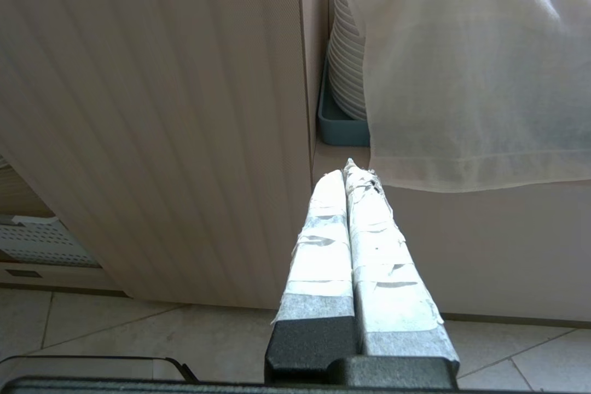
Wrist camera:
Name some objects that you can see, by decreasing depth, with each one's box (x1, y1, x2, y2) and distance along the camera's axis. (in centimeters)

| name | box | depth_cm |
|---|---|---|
| teal plastic tray | [317, 58, 370, 147] | 47.7 |
| white ribbed bowl | [328, 0, 366, 120] | 44.5 |

